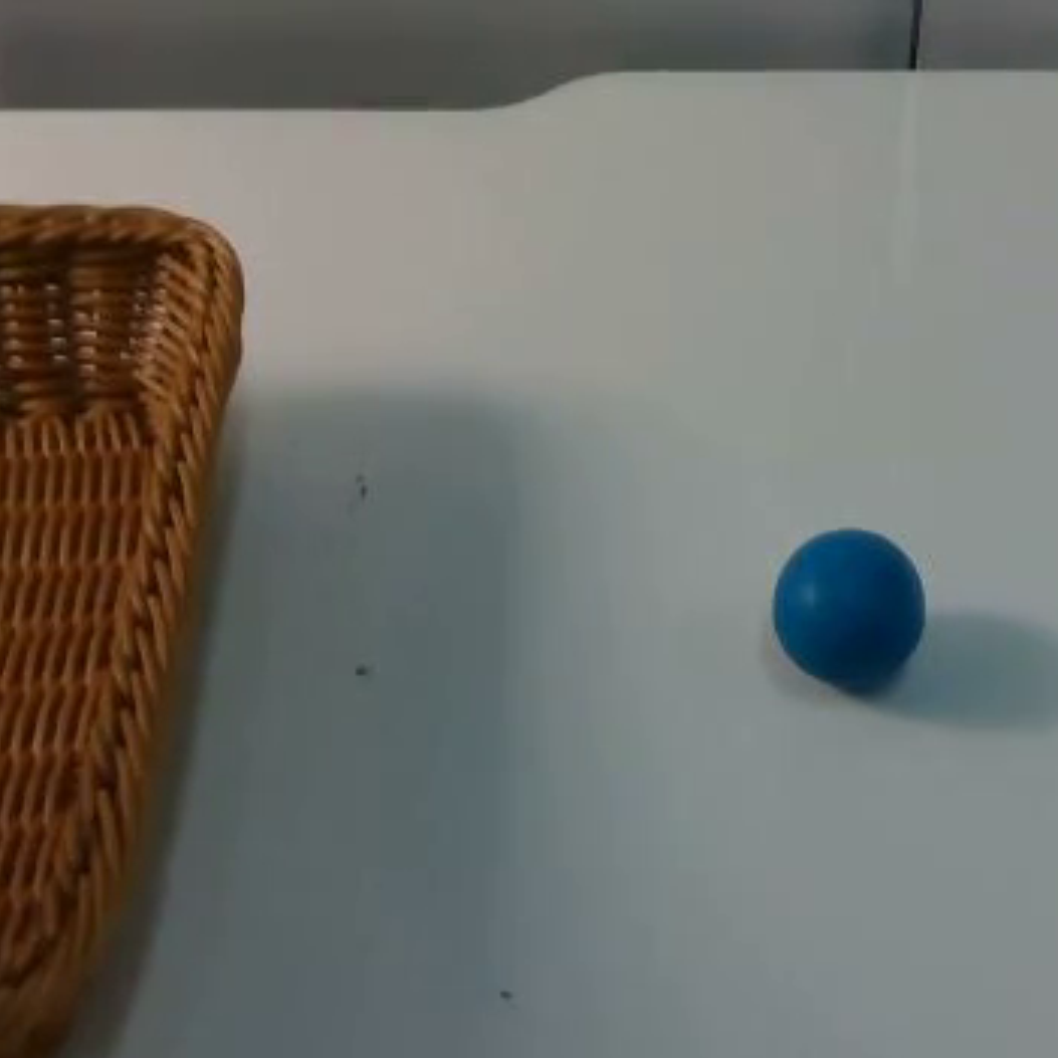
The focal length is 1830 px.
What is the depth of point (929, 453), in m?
0.589
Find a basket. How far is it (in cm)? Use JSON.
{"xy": [161, 513], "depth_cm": 48.8}
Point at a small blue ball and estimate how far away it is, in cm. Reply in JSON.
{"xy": [845, 604], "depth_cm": 49.1}
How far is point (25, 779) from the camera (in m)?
0.486
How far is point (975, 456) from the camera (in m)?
0.588
